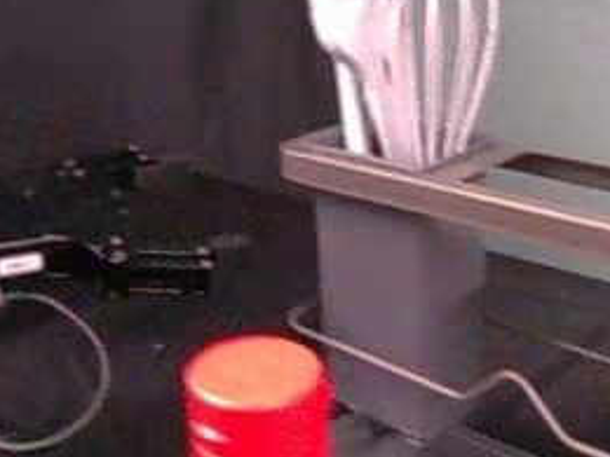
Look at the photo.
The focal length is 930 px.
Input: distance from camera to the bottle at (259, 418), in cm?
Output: 18.4 cm
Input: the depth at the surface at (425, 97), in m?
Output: 0.368 m
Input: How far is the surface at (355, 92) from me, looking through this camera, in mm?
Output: 388 mm
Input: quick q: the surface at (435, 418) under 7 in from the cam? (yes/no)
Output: no
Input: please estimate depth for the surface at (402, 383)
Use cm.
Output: 38.0 cm
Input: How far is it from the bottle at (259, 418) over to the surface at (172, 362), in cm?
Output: 35.9 cm
